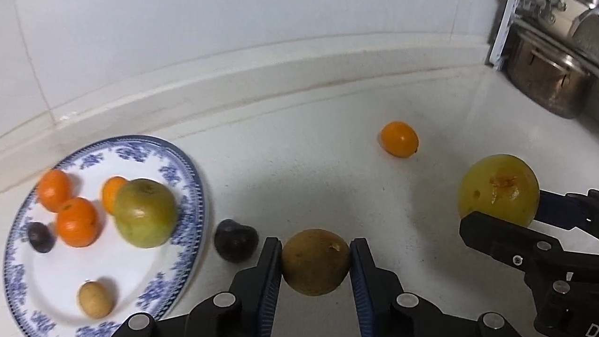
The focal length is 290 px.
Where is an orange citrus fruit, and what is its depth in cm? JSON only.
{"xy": [398, 139], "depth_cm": 26.1}
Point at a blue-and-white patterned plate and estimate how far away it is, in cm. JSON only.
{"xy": [144, 279], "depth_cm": 16.5}
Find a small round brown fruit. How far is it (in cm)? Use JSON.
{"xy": [314, 257], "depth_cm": 10.2}
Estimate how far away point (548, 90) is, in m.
0.38
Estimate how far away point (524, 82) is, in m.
0.42
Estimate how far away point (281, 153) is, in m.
0.27
